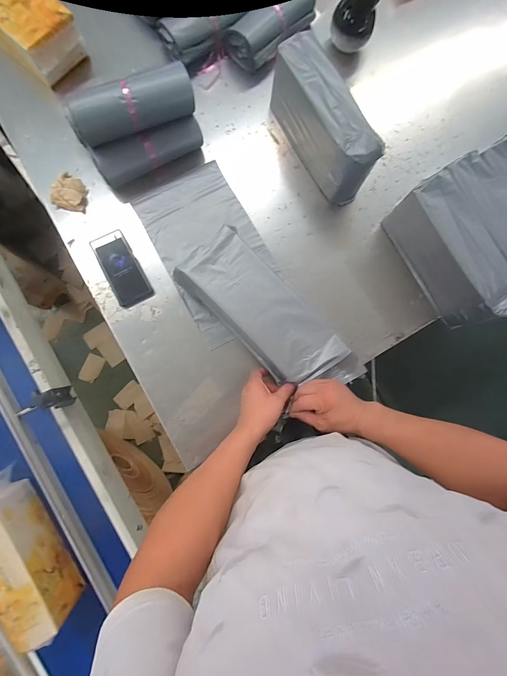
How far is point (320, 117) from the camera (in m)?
0.622
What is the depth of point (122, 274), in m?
0.658
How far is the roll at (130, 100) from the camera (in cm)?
60.2
